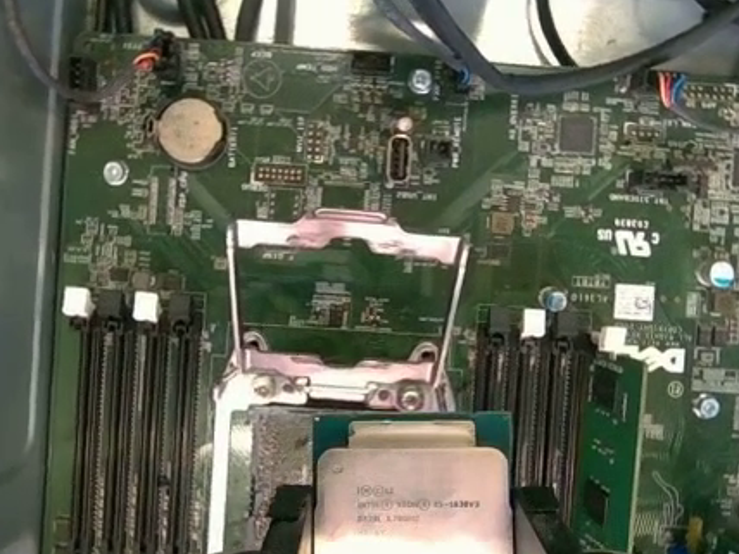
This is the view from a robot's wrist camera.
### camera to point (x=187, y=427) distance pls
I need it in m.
Estimated at 0.219m.

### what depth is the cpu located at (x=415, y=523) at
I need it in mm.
I'd say 152mm.

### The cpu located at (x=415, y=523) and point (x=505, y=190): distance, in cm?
Just about 11.1cm.

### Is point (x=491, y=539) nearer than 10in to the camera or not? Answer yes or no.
Yes

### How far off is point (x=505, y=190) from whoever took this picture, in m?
About 0.219m from the camera.

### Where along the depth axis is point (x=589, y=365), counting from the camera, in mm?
I'd estimate 213mm.

